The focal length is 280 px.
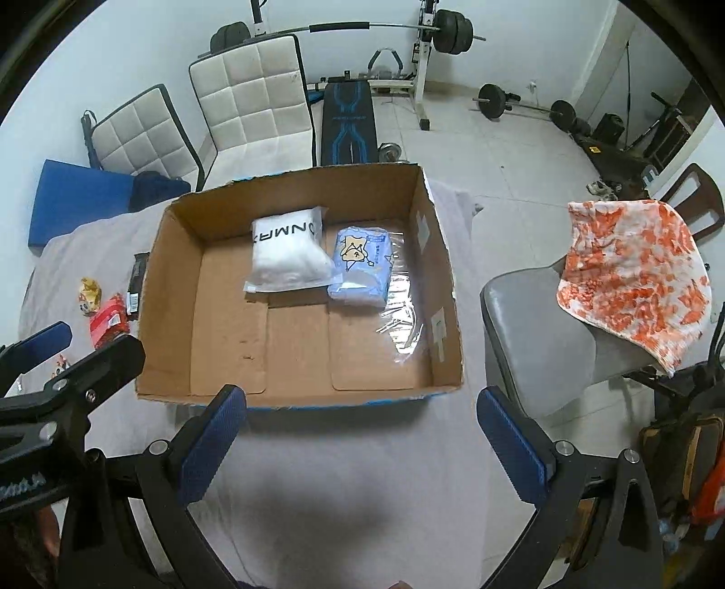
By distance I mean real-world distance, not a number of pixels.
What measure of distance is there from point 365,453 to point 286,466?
0.10m

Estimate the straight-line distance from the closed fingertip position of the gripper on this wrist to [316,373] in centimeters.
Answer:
20.8

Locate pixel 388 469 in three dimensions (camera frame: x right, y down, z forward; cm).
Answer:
(3.3, 19.3, 29.0)

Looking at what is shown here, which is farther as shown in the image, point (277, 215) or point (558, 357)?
point (558, 357)

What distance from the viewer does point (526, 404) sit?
0.57m

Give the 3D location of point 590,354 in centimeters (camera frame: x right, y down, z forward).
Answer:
(66.9, 14.1, 60.2)

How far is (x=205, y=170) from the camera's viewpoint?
0.88 metres

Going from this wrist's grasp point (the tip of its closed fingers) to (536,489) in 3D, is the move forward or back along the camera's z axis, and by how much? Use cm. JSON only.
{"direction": "back", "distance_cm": 7.4}

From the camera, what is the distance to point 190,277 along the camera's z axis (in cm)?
34.8

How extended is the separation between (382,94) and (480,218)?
1.27m

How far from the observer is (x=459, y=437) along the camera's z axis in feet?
0.99

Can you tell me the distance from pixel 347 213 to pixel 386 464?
1.071 ft

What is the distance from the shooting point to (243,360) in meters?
0.33

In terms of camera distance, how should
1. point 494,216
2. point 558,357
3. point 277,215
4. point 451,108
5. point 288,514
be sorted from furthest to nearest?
point 451,108, point 494,216, point 558,357, point 277,215, point 288,514

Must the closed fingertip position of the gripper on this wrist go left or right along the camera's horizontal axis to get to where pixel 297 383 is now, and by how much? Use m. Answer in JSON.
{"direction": "left", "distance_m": 0.078}

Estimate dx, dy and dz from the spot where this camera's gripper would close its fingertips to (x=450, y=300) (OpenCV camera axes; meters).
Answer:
(0.080, -0.042, 0.116)

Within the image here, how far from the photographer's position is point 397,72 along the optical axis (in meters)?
1.45

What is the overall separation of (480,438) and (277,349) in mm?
280

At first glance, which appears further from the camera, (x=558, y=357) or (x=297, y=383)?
(x=558, y=357)

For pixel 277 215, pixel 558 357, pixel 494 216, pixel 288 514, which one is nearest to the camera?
pixel 288 514

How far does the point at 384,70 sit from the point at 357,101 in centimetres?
52.3

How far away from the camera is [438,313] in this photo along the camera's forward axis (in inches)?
11.20

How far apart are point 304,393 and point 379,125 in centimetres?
171.7

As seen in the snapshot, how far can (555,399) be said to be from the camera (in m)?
0.57

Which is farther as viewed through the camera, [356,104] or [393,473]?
[356,104]

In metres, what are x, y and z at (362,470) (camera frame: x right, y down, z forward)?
(0.002, 0.193, 0.290)

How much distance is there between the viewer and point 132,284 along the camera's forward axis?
0.36 metres
